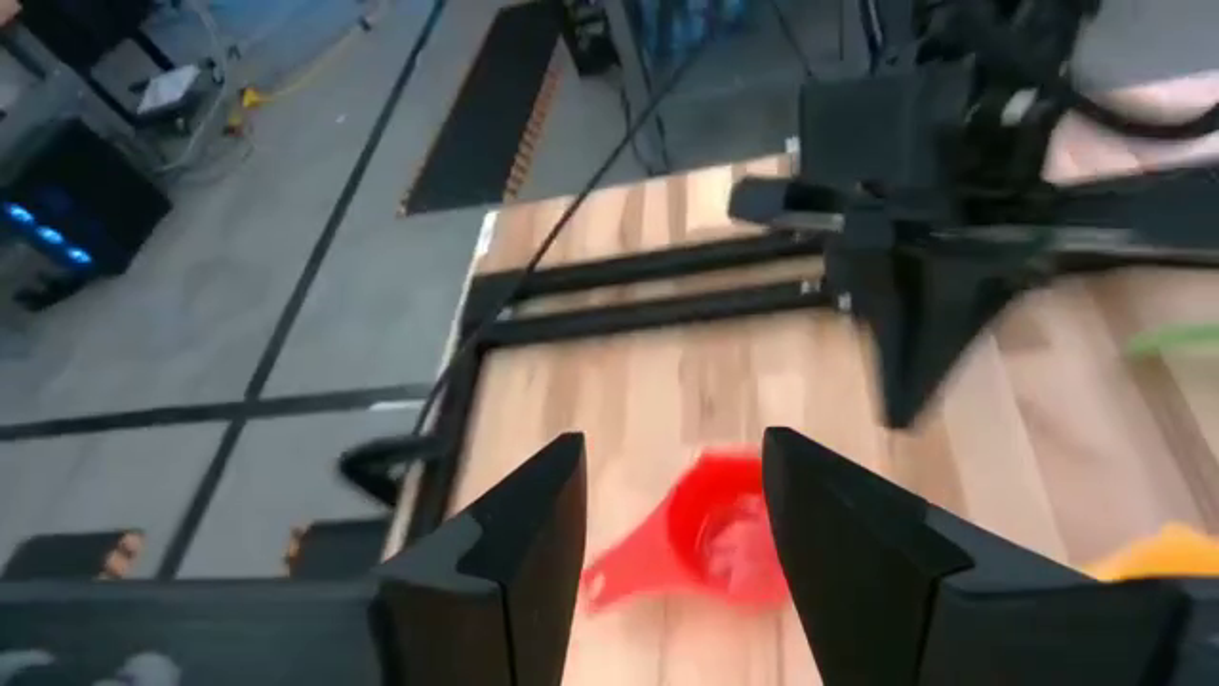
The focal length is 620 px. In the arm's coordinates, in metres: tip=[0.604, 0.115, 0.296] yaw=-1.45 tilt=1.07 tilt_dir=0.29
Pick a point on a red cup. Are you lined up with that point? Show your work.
Red cup: pixel (699, 545)
Spot straight below the gripper: below the picture
Error right in the picture ≈ -0.038 m
Error up in the picture ≈ 0.081 m
Picture right, in the arm's axes = (cos(yaw), sin(yaw)) = (cos(-1.45), sin(-1.45)) = (0.121, -0.993)
Picture up, in the arm's axes = (-sin(yaw), cos(yaw)) = (0.993, 0.121)
Move = error right × picture right + error up × picture up = -0.038 × (0.121, -0.993) + 0.081 × (0.993, 0.121) = (0.076, 0.048) m
Goal = tip + move = (0.604, 0.115) + (0.076, 0.048) = (0.680, 0.163) m
Length of the move = √(0.076² + 0.048²) = 0.090 m
Lined up (within 0.02 m)? 0.090 ≥ 0.02, so no
